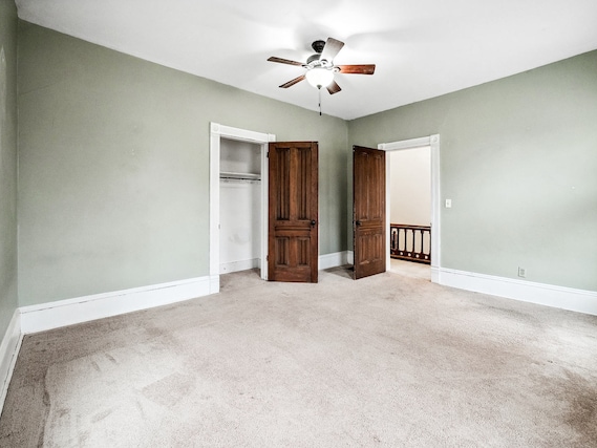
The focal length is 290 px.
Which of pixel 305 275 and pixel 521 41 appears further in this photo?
pixel 305 275

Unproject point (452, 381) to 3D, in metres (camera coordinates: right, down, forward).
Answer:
(1.07, 1.09, 2.00)

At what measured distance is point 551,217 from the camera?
3.51 meters

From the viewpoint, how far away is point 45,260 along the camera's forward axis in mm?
2949

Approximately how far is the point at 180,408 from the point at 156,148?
2.92 metres

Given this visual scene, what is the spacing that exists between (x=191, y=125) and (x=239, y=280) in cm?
245

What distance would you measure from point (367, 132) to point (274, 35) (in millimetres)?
3030

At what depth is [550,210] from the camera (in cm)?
352

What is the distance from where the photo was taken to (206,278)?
4049 mm

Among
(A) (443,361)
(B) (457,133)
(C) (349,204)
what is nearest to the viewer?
(A) (443,361)

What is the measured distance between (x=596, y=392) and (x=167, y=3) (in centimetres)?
437

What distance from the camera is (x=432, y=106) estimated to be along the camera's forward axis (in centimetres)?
459

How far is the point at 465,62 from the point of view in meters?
3.49

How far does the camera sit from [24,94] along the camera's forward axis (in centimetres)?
284

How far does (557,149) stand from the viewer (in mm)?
3449

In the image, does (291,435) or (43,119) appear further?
(43,119)

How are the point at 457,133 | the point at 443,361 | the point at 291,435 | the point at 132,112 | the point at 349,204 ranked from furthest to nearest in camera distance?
the point at 349,204
the point at 457,133
the point at 132,112
the point at 443,361
the point at 291,435

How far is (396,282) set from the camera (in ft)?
15.3

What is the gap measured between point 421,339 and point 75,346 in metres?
3.06

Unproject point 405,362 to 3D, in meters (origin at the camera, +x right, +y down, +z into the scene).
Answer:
(0.84, 1.08, 2.25)

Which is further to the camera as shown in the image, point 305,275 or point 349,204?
point 349,204

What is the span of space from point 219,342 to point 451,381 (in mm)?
1873

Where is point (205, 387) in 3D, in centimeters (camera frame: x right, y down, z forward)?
(-62, 109, 197)
